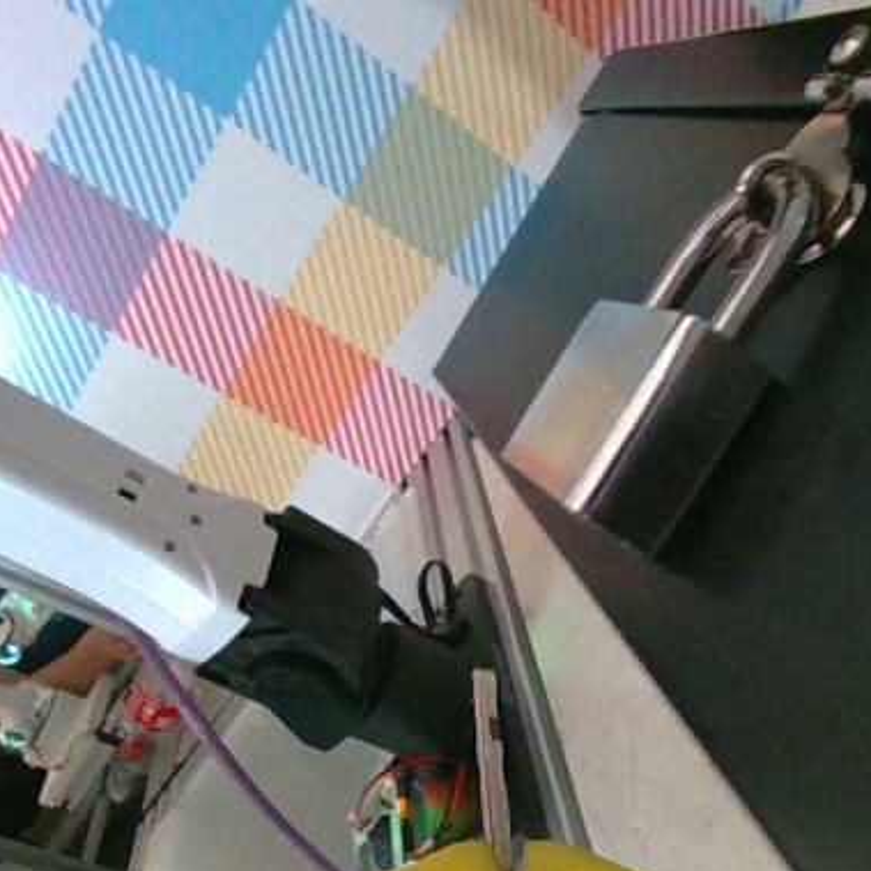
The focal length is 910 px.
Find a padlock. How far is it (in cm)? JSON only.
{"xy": [651, 391], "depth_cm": 10.1}
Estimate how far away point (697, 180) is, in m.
0.144
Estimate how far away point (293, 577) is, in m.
0.412
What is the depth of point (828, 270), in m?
0.106
